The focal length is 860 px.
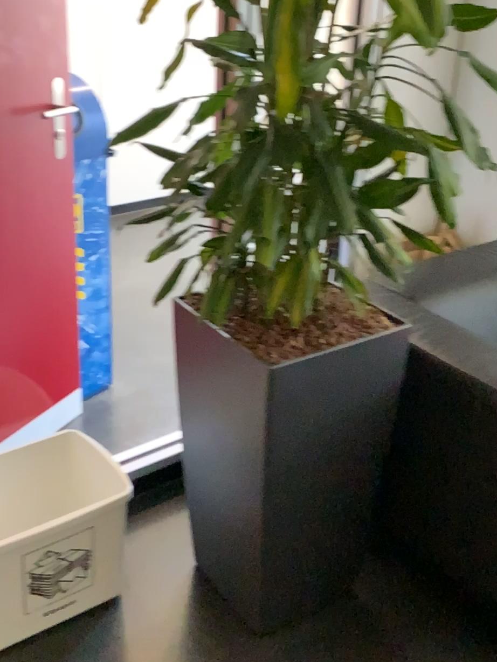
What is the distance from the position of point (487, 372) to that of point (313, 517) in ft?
1.70

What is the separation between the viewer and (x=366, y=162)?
1.60 m

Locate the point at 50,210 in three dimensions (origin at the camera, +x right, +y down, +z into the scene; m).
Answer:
(-0.60, -0.36, 2.60)

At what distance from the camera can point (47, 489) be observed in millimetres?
2239

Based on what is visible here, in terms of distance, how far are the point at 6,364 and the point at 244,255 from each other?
1217mm

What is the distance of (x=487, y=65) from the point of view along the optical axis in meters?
2.55

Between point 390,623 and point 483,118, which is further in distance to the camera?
point 483,118

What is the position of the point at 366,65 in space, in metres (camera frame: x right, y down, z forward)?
(0.24, -0.54, 1.72)

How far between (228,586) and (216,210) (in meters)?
0.95

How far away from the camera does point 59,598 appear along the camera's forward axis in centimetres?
206

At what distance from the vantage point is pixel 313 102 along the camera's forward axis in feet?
5.14

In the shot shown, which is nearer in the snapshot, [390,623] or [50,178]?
[390,623]

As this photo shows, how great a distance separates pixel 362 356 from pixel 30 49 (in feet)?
4.10

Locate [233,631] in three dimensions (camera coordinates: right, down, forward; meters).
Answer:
(-0.04, 0.70, 2.10)

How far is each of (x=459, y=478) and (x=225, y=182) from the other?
0.91 meters

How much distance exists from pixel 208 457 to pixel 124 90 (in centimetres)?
294

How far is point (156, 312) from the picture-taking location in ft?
11.5

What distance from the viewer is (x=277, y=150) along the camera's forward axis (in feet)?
5.01

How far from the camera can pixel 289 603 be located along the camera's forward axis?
6.92 ft

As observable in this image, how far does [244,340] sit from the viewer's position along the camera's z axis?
182cm
